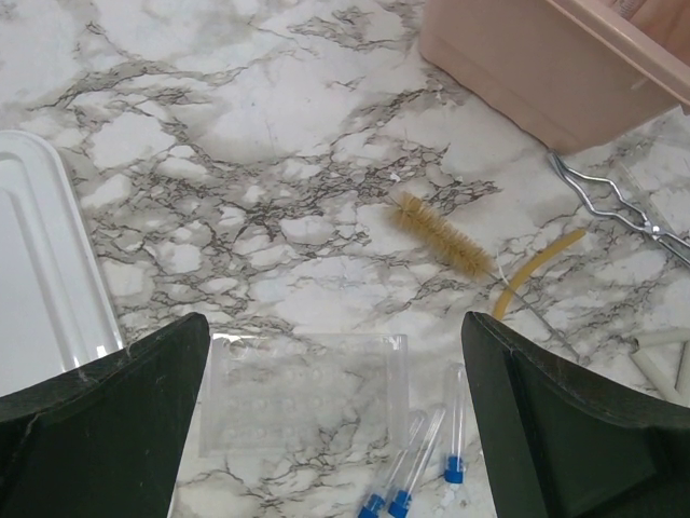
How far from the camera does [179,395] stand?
0.405 ft

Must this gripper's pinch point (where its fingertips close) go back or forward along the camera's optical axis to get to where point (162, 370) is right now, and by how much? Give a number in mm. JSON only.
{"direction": "back", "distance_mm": 37}

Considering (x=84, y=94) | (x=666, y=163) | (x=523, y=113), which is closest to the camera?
(x=84, y=94)

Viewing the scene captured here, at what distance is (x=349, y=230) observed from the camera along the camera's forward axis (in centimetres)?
36.0

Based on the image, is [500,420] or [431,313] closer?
[500,420]

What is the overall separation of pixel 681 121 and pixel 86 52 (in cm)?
52.4

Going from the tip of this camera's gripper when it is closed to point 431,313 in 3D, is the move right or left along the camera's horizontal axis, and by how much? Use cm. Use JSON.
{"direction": "right", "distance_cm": 6.9}

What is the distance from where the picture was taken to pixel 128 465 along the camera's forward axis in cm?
9.6

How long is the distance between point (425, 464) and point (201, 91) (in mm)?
326

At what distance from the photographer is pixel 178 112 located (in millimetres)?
358

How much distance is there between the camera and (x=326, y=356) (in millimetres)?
337

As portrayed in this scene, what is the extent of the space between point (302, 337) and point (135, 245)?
5.29 inches

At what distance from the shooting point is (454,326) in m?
0.36

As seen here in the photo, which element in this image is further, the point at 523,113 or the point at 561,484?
the point at 523,113

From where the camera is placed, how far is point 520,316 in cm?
36.7

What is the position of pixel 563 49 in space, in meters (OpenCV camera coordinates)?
(0.139, -0.134, 0.292)

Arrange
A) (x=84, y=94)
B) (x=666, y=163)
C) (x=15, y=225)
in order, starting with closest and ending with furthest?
1. (x=15, y=225)
2. (x=84, y=94)
3. (x=666, y=163)

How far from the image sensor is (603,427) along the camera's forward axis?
67 millimetres

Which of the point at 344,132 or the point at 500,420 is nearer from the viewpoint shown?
the point at 500,420

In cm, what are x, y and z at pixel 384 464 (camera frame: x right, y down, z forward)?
(2.8, 14.6, 32.8)

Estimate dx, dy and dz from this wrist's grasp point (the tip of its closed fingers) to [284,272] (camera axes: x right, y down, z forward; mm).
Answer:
(-42, -11, 196)

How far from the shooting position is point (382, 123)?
383 mm

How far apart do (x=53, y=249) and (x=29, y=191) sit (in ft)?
0.14

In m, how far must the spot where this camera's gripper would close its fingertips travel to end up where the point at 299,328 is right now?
0.19

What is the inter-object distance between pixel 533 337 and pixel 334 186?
197 mm

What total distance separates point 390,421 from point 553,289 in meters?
0.17

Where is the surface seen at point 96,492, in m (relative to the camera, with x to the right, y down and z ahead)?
(-0.044, 0.042, 0.084)
